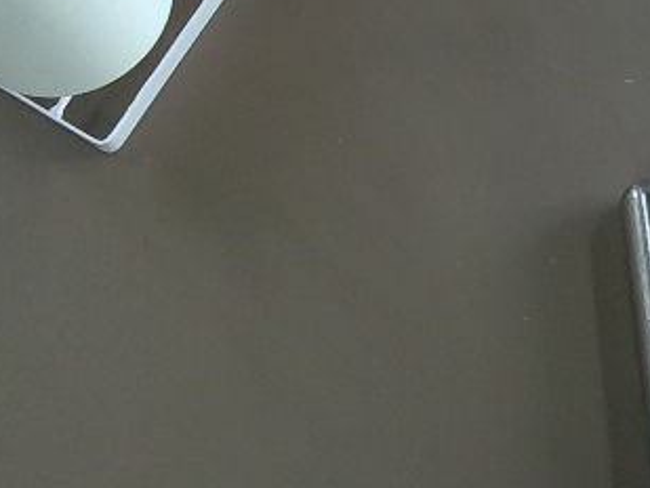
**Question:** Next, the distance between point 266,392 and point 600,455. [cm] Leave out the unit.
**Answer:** 13.4

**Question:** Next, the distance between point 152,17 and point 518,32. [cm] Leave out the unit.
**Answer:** 16.6

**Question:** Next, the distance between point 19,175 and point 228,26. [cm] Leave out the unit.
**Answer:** 10.5

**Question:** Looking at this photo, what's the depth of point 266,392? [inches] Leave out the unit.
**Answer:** 15.5

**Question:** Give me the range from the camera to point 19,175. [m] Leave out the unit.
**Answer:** 0.414

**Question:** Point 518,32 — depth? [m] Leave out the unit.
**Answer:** 0.412

